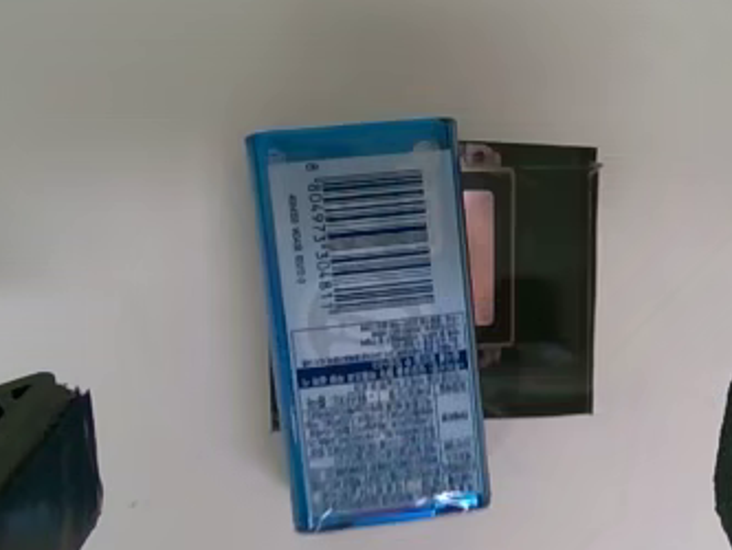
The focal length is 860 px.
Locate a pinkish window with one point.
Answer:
(482, 258)

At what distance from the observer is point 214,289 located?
0.18 m

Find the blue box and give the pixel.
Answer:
(379,333)

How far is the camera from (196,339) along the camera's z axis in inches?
7.07

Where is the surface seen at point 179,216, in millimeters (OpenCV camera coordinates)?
(-37, -11, 177)

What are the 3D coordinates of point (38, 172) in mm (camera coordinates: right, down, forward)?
(-63, -20, 175)

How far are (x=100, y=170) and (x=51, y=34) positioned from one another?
0.03m

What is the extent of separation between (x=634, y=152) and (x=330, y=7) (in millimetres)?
70

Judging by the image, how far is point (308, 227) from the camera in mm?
158

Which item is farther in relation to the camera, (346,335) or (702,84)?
(702,84)

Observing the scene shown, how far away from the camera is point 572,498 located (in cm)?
18.8

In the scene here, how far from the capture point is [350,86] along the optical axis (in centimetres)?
17.7

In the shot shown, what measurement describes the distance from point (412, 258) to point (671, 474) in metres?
0.08

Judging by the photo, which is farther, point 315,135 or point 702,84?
point 702,84

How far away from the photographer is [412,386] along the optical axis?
161mm

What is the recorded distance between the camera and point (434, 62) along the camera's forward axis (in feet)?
0.58

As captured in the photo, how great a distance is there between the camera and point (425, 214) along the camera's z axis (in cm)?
15.9
